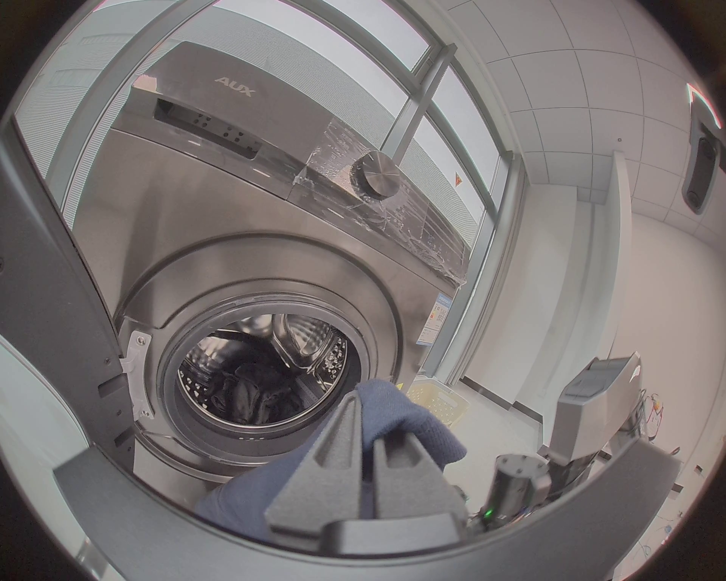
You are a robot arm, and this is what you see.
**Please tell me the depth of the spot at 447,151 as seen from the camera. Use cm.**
Approximately 130 centimeters.

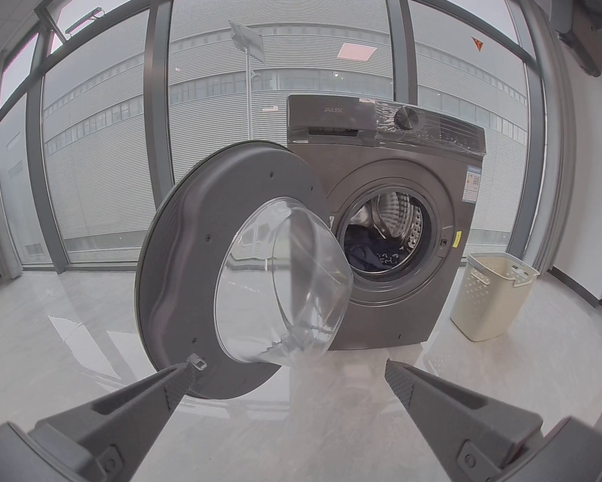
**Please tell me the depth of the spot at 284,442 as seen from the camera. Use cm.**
Approximately 40 centimeters.

